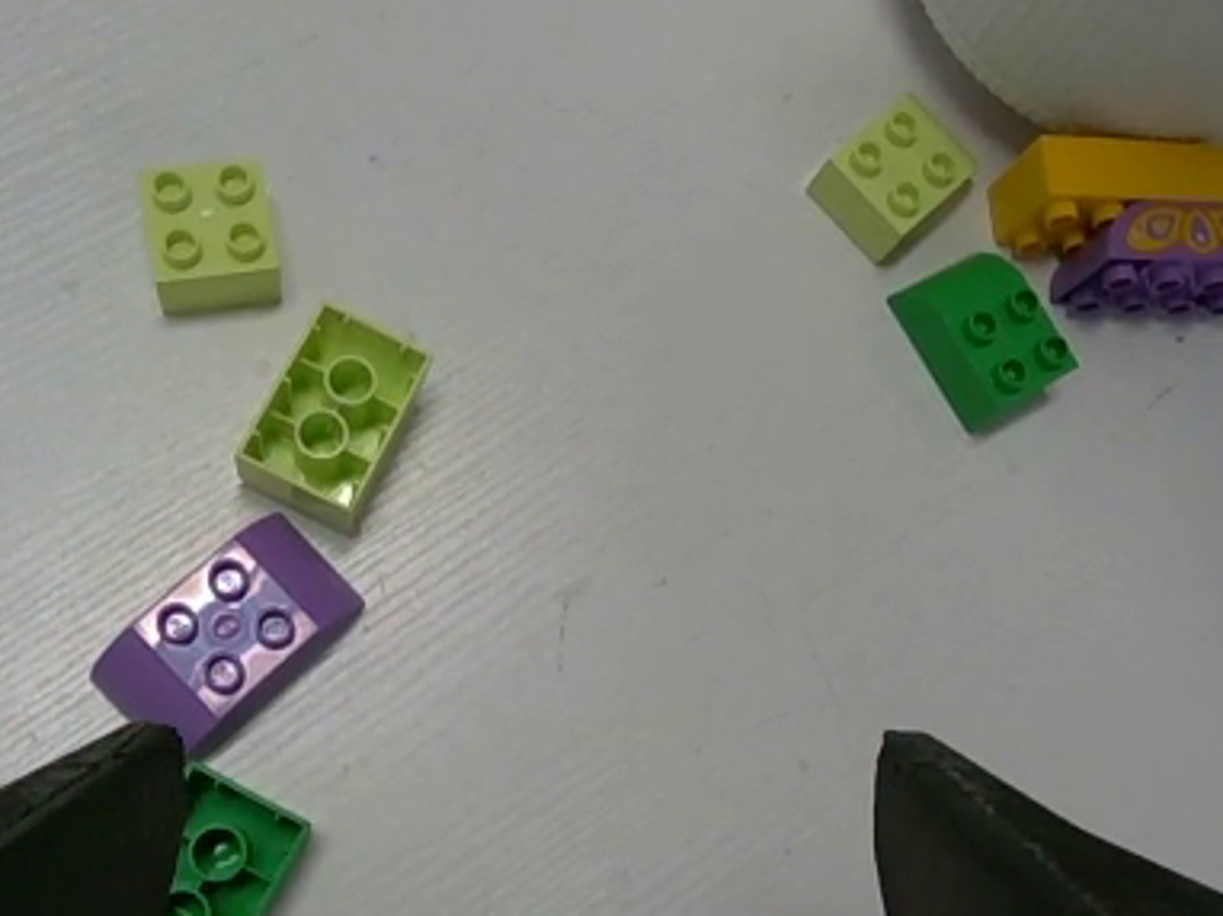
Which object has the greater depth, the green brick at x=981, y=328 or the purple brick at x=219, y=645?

Probably the green brick.

